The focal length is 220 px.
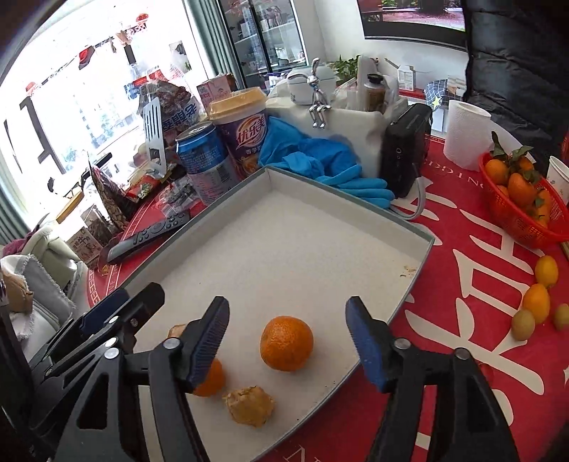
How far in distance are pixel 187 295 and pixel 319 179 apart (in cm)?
18.3

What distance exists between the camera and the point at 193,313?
7.23 inches

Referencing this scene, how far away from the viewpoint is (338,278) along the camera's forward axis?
17.9 centimetres

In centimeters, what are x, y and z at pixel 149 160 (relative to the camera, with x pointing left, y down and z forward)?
(28.2, -17.0, 36.3)

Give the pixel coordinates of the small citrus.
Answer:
(536, 303)

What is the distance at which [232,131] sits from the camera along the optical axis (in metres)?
0.244

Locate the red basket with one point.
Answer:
(512, 220)

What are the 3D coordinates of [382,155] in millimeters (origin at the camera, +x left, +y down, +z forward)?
(-105, -97, 211)

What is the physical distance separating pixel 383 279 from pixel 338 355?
0.072 meters

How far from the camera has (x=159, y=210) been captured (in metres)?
0.306

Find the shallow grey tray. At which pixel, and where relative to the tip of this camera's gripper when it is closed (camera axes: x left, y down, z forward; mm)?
(409,227), offset (-97, -49, 27)

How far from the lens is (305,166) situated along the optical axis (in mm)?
227

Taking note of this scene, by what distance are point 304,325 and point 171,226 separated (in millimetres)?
231

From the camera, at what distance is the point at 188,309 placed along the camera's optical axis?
0.617ft

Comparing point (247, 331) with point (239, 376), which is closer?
point (239, 376)

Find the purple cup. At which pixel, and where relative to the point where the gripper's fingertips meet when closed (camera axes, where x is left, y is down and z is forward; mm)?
(245, 139), offset (53, -170, 126)

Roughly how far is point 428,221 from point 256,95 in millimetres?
249

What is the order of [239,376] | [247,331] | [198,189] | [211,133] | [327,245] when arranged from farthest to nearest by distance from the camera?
1. [198,189]
2. [211,133]
3. [327,245]
4. [247,331]
5. [239,376]

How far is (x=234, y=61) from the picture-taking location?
65.92 inches

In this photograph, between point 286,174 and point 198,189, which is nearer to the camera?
point 286,174

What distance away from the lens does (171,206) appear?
11.99 inches
